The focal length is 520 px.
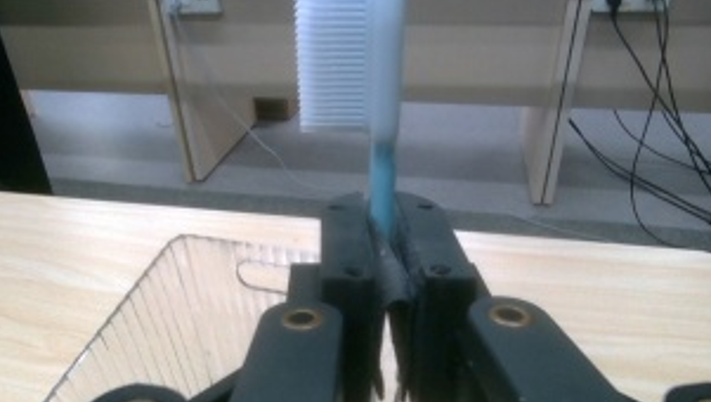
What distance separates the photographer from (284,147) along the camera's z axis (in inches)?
79.07

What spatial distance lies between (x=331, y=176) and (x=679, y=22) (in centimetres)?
107.5

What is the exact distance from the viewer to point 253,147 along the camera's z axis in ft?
6.69

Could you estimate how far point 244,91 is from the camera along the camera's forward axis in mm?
1606

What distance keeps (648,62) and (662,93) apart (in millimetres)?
93

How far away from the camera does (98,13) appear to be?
4.973 feet

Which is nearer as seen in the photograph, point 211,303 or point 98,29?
point 211,303

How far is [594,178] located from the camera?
70.42 inches

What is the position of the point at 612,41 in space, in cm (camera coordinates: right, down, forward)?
(65.5, -40.7, 133.7)

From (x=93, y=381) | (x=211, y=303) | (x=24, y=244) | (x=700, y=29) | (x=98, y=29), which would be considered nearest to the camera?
(x=93, y=381)

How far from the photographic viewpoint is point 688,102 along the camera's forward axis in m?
1.38

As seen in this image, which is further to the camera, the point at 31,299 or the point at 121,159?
the point at 121,159

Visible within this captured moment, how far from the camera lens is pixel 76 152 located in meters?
2.06

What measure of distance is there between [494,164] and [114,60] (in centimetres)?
134.5

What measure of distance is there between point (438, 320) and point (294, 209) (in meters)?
1.59

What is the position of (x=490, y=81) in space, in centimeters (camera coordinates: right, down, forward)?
(37.7, -33.6, 146.5)

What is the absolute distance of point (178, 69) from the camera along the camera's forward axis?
5.191 feet
